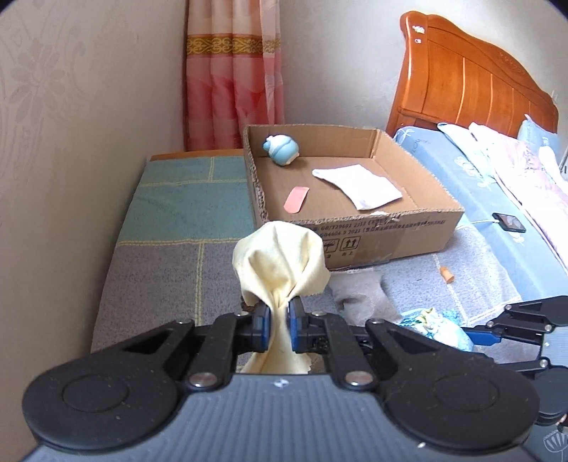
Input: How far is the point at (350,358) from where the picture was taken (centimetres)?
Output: It's roughly 6.8 cm from the lens.
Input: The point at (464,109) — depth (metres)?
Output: Maybe 1.018 m.
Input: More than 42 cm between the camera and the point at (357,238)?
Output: Nope
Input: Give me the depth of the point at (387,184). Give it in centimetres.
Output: Its depth is about 37.2 cm.
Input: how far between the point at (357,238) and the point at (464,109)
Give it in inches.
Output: Around 53.3 in, point to point.
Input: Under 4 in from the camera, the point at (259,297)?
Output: Nope
